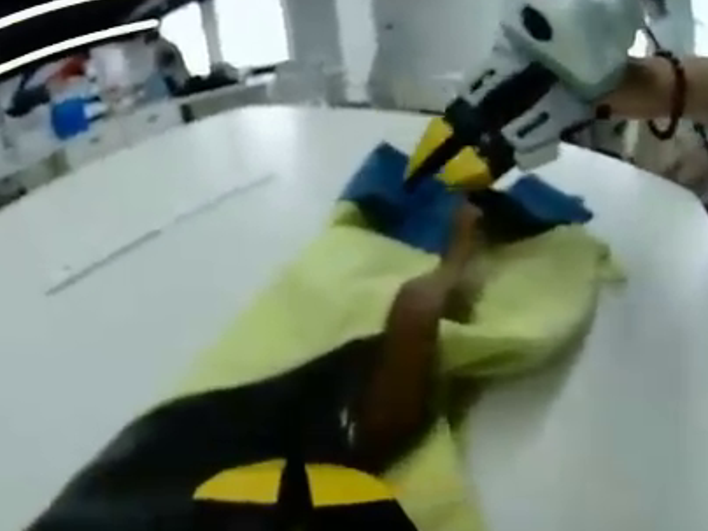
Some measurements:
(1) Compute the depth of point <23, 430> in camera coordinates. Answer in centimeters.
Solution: About 13.0 cm.
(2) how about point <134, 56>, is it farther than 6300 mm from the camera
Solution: Nope.
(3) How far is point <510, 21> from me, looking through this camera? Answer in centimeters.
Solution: About 18.4 cm.
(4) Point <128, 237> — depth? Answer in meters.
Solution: About 0.320 m.
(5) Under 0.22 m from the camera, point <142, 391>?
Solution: Yep.
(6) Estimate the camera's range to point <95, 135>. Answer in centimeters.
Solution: About 164.9 cm.
